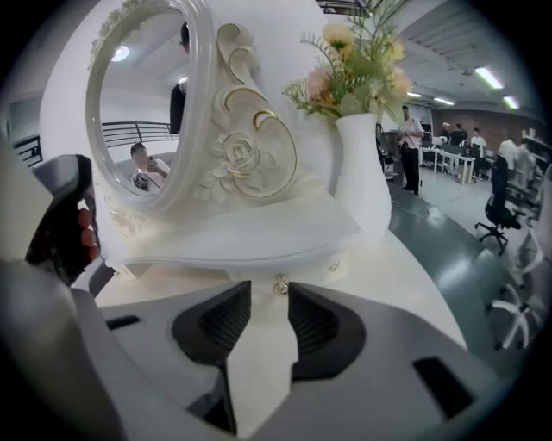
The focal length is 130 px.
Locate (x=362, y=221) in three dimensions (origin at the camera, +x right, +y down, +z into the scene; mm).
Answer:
(140, 2, 180)

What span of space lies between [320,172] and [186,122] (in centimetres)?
23.7

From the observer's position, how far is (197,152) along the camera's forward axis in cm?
18.9

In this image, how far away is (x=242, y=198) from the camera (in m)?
0.237

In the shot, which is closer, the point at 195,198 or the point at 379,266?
the point at 379,266

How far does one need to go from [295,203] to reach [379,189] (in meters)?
0.131

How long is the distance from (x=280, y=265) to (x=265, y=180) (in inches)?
5.55

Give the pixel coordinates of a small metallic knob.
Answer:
[281, 285]

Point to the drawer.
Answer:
(301, 269)

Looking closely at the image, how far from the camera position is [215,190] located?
0.234 meters

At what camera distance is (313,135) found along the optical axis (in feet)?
0.576

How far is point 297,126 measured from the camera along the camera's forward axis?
0.544 ft

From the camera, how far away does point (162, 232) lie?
29.5cm

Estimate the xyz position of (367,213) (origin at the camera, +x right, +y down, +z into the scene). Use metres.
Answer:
(0.145, -0.011, 0.173)

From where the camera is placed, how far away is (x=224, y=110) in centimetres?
15.5

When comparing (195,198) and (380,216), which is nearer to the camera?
(380,216)

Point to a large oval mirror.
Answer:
[143, 103]

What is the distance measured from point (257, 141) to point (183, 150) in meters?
0.131

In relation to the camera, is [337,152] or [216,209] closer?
[337,152]

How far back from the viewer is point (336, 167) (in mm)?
203
